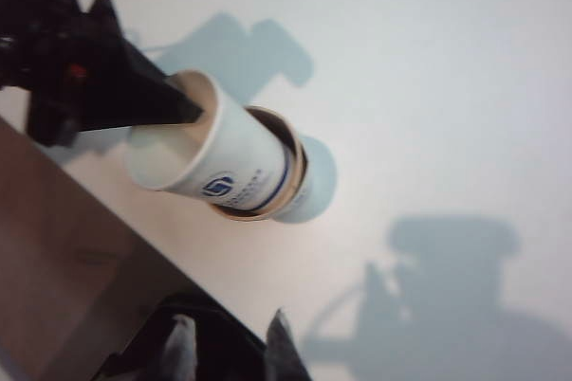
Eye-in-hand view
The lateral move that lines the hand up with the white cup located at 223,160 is 2.0 cm to the left.
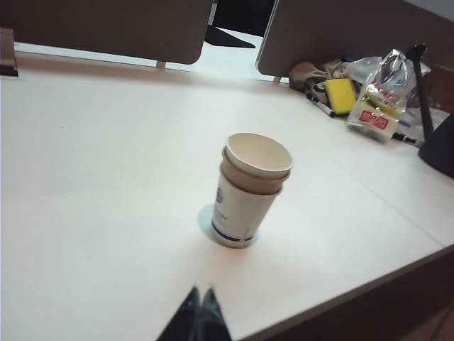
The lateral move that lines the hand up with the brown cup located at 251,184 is 2.5 cm to the right.
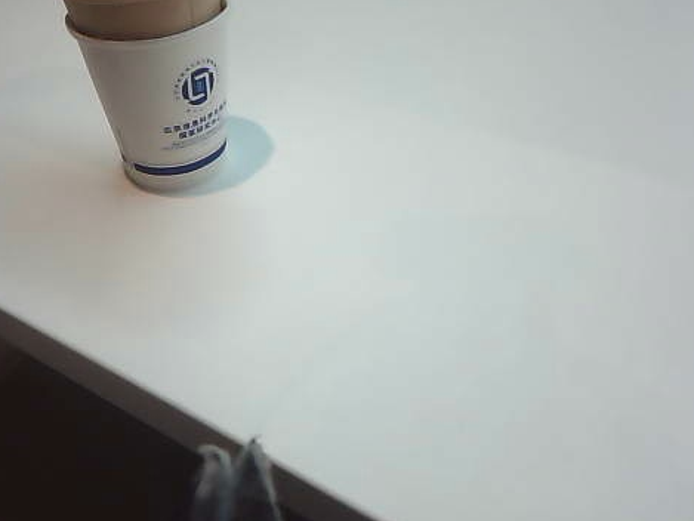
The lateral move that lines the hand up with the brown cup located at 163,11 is 5.1 cm to the left.
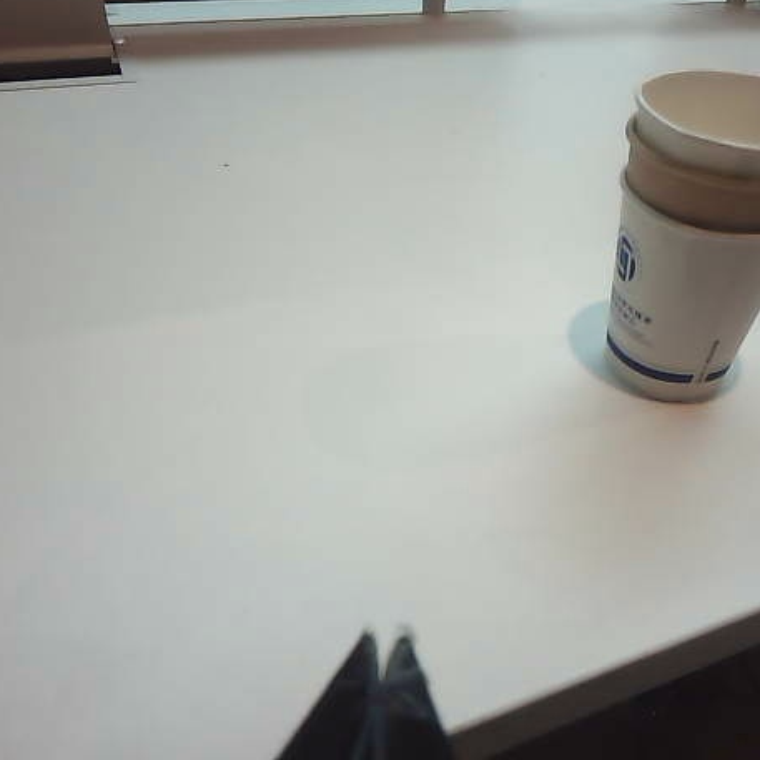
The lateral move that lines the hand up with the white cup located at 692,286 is 9.4 cm to the right.
